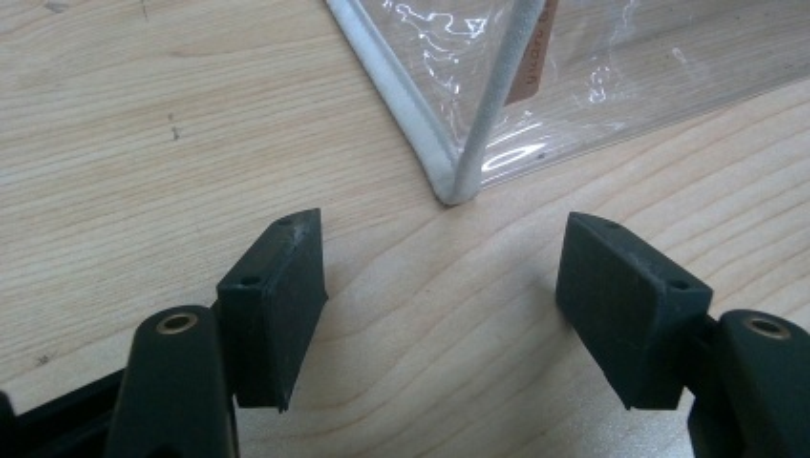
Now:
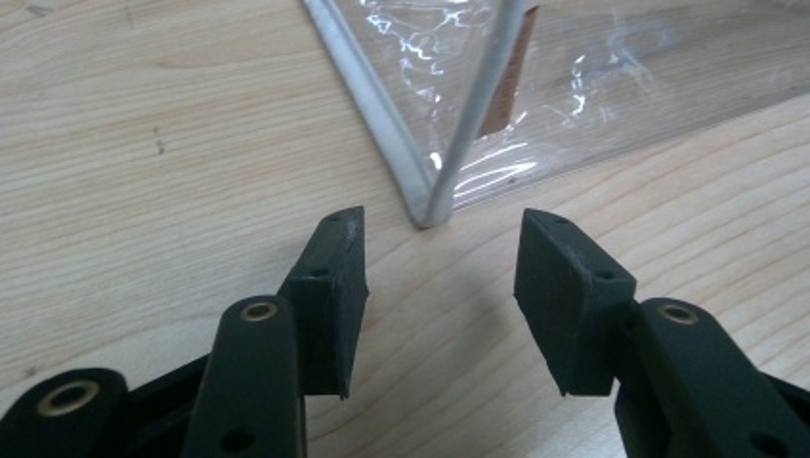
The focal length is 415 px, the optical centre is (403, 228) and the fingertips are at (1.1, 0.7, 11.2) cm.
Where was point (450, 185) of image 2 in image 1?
[476, 159]
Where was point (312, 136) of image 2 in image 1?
[330, 118]
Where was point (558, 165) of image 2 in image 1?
[589, 139]
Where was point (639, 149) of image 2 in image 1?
[674, 122]
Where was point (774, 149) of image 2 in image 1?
out of view
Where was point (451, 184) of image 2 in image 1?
[478, 158]
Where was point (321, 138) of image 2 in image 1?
[340, 119]
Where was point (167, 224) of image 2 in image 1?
[182, 208]
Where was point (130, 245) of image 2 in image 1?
[145, 230]
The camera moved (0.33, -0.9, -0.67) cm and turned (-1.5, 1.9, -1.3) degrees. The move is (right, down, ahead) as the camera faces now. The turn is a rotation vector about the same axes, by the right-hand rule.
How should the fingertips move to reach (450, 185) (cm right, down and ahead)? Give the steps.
In image 1: (476, 159)
Lens distortion: small
Without the rotation = (476, 159) rotated by (1.5, -1.9, 1.3) degrees = (464, 150)
Shift in y = 150 - 185 = -35 px
Pixels from centre = 150 - 228 = -78 px
Depth = (focal length * move down - pixels from centre * move ahead) / shift = (415 * (-0.9) - (-78) * (-0.67)) / (-35) = (-373.5 - 52.26) / (-35) = -425.76 / (-35) = 12.2 cm
Right of the camera = (x - centre x) * depth / focal length = (450 - 403) * 12.2 / 415 = 1.4 cm
Down from the camera = (y - centre y) * depth / focal length = (185 - 228) * 12.2 / 415 = -1.3 cm
From the fingertips = (right, down, depth) - fingertips = (1.4, -1.3, 12.2) - (1.1, 0.7, 11.2) = (0.3, -2.0, 1.0) cm
Would closing now pinch that exact spot? no
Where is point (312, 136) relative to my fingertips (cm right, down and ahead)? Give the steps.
In image 1: (330, 118)
Lens distortion: small
Without the rotation = (330, 118) rotated by (1.5, -1.9, 1.3) degrees = (318, 104)
Shift in y = 104 - 136 = -32 px
Pixels from centre = 104 - 228 = -124 px
Depth = (focal length * move down - pixels from centre * move ahead) / shift = (415 * (-0.9) - (-124) * (-0.67)) / (-32) = (-373.5 - 83.08) / (-32) = -456.58 / (-32) = 14.3 cm
Right of the camera = (x - centre x) * depth / focal length = (312 - 403) * 14.3 / 415 = -3.1 cm
Down from the camera = (y - centre y) * depth / focal length = (136 - 228) * 14.3 / 415 = -3.2 cm
From the fingertips = (right, down, depth) - fingertips = (-3.1, -3.2, 14.3) - (1.1, 0.7, 11.2) = (-4.2, -3.9, 3.1) cm
Would closing now pinch that exact spot? no
